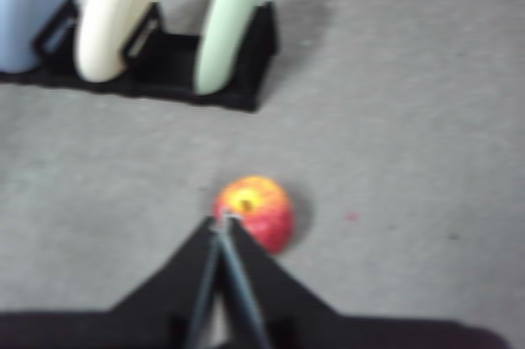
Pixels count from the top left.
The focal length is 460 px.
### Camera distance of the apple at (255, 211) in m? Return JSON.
{"result_m": 0.402}

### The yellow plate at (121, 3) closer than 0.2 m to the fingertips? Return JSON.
{"result": false}

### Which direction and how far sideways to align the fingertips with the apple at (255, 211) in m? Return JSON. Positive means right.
{"right_m": 0.027}

